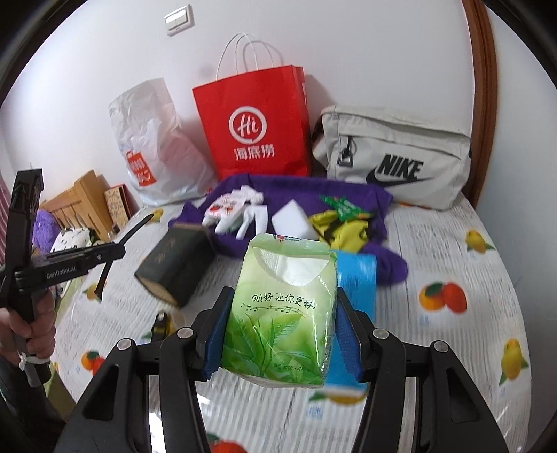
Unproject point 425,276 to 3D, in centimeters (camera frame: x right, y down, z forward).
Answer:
(20.7, 5.7, 26.0)

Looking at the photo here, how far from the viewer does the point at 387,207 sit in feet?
1.176

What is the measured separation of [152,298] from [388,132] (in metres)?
0.517

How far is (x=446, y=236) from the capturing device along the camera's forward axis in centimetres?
30.9

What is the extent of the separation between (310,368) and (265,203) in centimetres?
38.6

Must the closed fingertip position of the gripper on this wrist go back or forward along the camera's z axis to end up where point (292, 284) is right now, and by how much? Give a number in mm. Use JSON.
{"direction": "back", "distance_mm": 28}

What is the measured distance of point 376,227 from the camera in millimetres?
309

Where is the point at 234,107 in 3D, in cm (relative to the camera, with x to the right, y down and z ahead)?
(-10.3, -27.2, 38.2)

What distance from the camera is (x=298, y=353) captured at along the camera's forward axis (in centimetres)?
8.4

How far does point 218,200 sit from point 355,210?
25.0 centimetres

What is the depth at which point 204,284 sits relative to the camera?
30.9cm

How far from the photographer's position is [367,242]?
0.281m

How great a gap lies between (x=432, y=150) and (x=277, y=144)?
0.322 meters

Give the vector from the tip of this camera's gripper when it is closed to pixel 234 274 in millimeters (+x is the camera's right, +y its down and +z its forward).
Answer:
(-75, 20, 187)

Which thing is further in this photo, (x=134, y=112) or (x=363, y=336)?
(x=134, y=112)

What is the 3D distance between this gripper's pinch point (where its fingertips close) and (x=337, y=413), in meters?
0.153

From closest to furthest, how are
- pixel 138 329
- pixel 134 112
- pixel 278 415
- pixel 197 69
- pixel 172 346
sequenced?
pixel 172 346
pixel 278 415
pixel 138 329
pixel 134 112
pixel 197 69

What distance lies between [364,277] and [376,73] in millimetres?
479

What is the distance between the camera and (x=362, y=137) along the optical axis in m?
0.359

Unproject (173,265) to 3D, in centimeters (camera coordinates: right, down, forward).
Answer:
(-14.9, 3.9, 26.3)

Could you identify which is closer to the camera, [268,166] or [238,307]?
[238,307]

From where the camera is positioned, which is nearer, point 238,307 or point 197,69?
point 238,307

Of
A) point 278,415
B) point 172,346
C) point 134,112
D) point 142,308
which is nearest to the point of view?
point 172,346

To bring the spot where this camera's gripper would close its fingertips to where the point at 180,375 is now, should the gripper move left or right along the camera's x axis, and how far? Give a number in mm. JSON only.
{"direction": "left", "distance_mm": 33}

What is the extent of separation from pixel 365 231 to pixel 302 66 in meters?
0.419

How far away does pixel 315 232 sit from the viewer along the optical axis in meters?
0.306

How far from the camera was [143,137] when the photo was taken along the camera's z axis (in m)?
0.368
